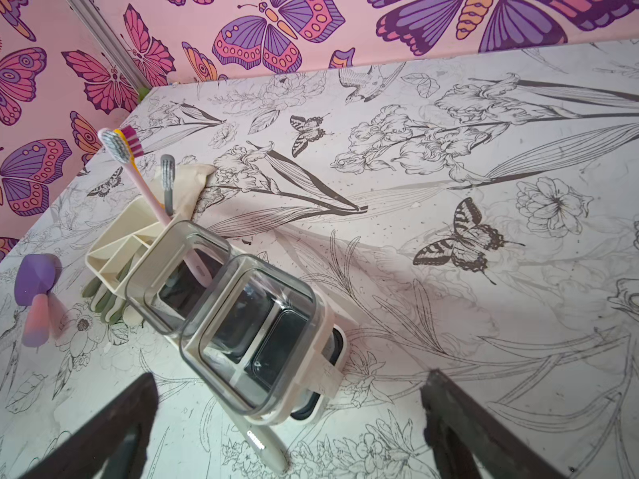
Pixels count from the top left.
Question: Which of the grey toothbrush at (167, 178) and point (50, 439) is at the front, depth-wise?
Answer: the grey toothbrush at (167, 178)

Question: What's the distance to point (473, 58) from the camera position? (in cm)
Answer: 41.3 cm

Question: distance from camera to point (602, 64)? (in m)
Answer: 0.352 m

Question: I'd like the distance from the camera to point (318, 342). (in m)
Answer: 0.168 m

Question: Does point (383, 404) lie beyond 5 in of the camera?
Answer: yes

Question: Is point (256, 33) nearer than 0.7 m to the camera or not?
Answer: yes

